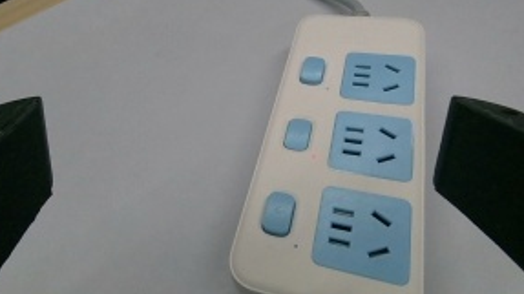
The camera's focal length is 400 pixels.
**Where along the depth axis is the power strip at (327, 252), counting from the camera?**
15.2 centimeters.

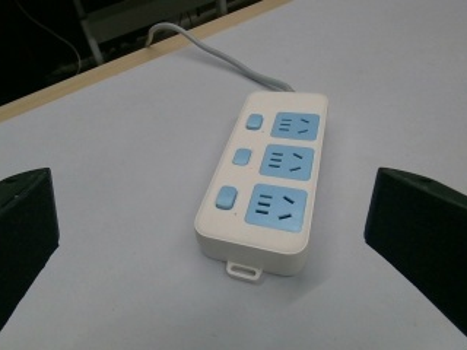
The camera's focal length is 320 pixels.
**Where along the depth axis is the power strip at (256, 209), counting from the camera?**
20.3 centimeters.

